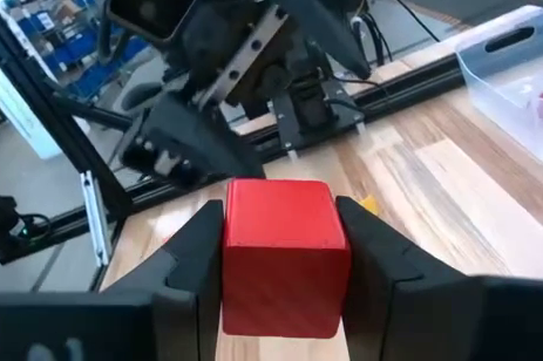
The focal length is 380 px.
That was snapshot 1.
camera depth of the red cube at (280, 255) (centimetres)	7.9
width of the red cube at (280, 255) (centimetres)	2.7
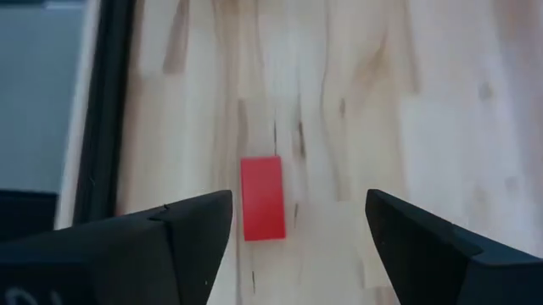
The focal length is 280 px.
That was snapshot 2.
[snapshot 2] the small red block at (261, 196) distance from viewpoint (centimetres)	19.7
